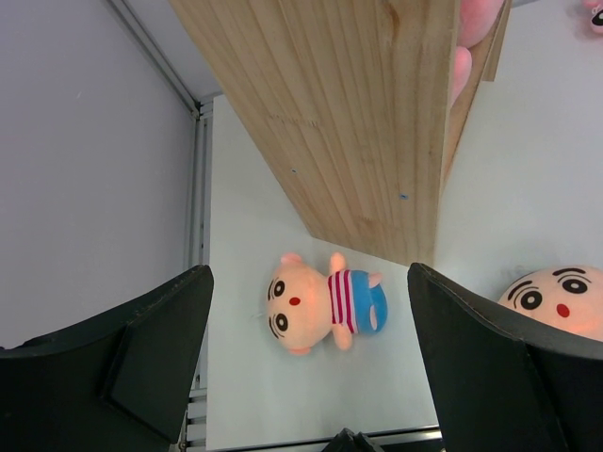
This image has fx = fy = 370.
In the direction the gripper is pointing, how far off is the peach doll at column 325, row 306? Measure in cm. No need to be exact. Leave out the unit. 15
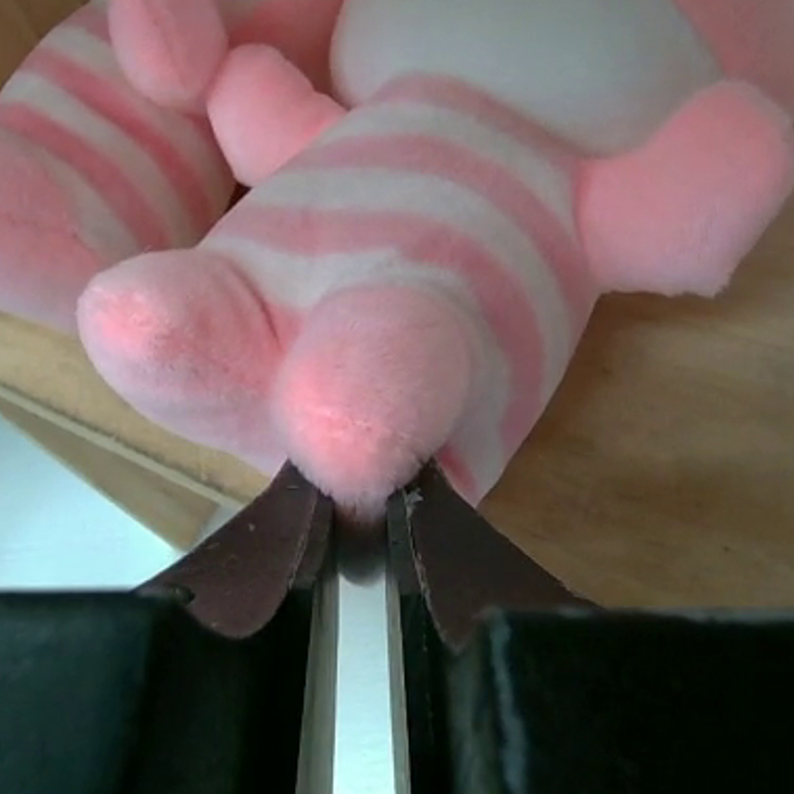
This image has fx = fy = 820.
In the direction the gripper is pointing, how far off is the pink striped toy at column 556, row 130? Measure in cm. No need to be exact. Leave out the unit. 5
